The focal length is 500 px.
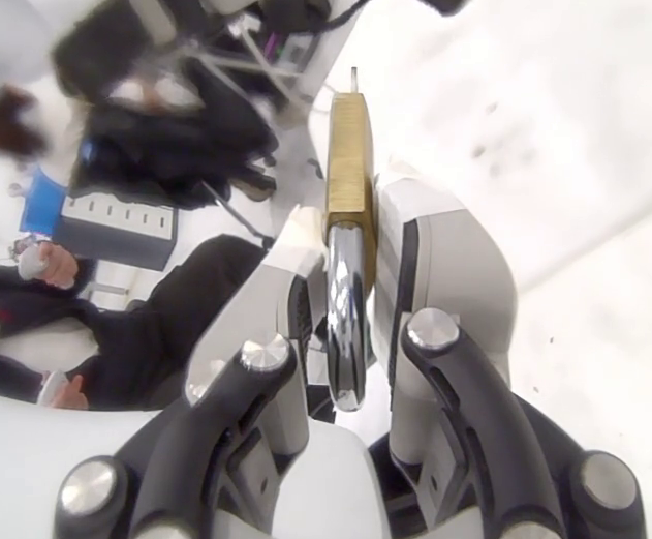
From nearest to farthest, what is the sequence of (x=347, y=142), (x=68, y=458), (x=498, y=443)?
(x=498, y=443) < (x=347, y=142) < (x=68, y=458)

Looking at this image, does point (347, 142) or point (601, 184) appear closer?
point (347, 142)

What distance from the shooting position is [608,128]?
0.262 meters

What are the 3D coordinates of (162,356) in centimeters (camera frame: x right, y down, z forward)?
(-38.0, 19.9, 120.2)

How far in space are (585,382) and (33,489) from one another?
0.345m

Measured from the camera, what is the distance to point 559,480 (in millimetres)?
73

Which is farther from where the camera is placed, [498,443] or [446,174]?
[446,174]

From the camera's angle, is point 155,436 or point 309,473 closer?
point 155,436

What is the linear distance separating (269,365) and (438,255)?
3.6 centimetres

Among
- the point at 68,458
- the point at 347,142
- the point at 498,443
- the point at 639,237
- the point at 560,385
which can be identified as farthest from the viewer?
the point at 68,458

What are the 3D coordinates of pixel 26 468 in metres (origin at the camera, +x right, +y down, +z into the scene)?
(-0.198, 0.131, 0.347)

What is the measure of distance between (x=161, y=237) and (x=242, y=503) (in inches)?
140.27

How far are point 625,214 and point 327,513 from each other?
32.3cm

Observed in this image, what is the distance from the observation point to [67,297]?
1250mm

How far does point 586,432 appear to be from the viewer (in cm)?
24.7

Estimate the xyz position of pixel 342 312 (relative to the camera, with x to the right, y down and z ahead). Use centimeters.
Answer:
(0.3, 0.8, 9.8)

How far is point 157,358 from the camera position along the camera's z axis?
1193 mm

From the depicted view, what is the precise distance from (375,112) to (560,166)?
24.8cm

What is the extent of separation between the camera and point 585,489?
0.230 feet

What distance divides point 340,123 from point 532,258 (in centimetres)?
21.4

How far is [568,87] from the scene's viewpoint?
0.950ft

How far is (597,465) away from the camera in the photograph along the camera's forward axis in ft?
0.239

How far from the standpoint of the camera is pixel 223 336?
9.2cm
